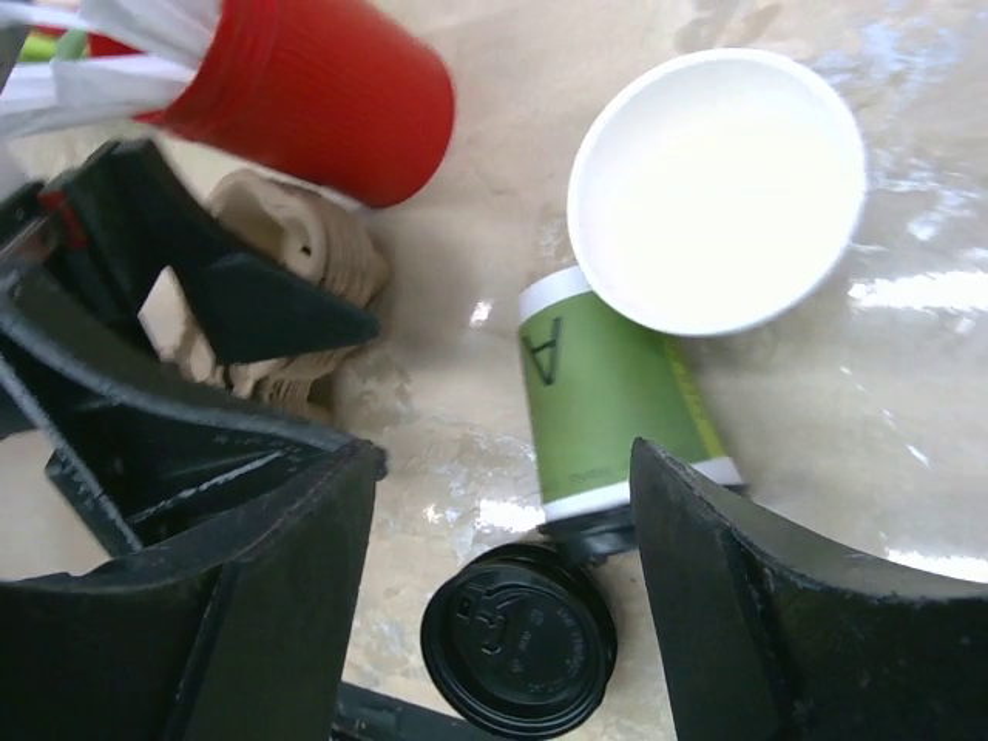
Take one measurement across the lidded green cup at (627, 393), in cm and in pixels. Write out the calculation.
Real span ≈ 7.3 cm
Edge pixels: (532, 439), (686, 366)
Span in the image = √((686 − 532)² + (439 − 366)²) = 170 px
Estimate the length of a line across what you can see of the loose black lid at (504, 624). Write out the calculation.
Real span ≈ 9.0 cm
Edge pixels: (456, 576), (592, 712)
Span in the image = √((592 − 456)² + (712 − 576)²) = 192 px
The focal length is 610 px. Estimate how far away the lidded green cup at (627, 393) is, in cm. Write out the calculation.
Depth = focal length × real span / span in the image = 610 × 7.3 / 170 = 26.2 cm
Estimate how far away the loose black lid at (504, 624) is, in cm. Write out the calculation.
Depth = focal length × real span / span in the image = 610 × 9.0 / 192 = 28.6 cm
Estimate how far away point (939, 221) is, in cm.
24.8
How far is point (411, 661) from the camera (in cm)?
38.2
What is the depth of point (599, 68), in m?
0.319
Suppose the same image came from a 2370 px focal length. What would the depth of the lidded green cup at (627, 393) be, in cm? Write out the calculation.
Depth = focal length × real span / span in the image = 2370 × 7.3 / 170 = 101.8 cm
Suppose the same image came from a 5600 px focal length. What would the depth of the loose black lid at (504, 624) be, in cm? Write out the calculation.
Depth = focal length × real span / span in the image = 5600 × 9.0 / 192 = 262.5 cm
